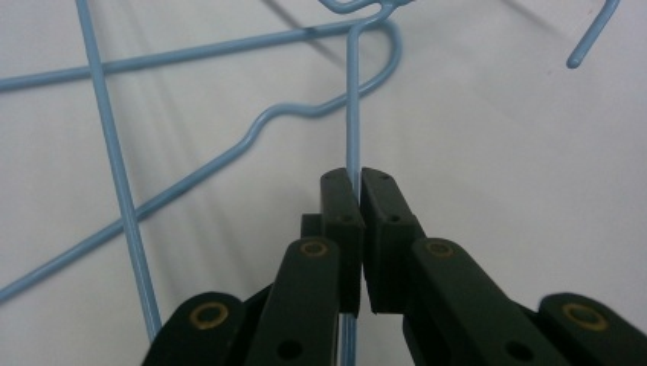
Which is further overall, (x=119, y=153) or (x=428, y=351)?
(x=119, y=153)

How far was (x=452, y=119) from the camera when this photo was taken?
0.148m

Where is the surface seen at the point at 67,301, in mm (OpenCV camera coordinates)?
(-106, 50, 137)

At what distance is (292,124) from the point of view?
5.87 inches

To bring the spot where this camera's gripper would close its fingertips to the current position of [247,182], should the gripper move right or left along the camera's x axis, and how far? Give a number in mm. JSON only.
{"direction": "left", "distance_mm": 41}

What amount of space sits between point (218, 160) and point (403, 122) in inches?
3.29

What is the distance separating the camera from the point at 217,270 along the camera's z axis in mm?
138

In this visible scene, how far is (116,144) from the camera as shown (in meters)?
0.149

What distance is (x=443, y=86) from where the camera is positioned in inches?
5.95

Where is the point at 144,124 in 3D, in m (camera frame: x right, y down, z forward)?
(-0.081, -0.027, 0.150)

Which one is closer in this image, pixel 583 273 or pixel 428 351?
pixel 428 351

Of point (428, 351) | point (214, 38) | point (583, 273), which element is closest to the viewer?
point (428, 351)

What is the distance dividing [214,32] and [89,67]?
61 millimetres

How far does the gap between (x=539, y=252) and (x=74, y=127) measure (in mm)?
212

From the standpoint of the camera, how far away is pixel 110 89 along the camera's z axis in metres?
0.154

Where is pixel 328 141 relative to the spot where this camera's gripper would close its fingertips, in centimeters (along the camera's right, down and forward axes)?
(-0.6, -2.5, 3.5)

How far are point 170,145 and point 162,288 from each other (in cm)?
6.2

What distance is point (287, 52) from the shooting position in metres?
0.155

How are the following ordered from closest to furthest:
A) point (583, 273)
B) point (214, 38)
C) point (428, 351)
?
point (428, 351) → point (583, 273) → point (214, 38)

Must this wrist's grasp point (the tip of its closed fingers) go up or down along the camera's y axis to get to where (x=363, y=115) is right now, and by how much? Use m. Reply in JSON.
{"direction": "up", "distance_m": 0.037}

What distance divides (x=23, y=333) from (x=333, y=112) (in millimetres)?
159

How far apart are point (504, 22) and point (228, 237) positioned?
0.162 metres

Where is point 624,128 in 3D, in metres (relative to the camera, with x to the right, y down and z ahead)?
(0.133, -0.024, 0.146)

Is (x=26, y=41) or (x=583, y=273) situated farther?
(x=26, y=41)

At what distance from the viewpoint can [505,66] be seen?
152 mm

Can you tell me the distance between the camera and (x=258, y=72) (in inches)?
6.05

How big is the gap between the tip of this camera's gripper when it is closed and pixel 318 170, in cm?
3.6
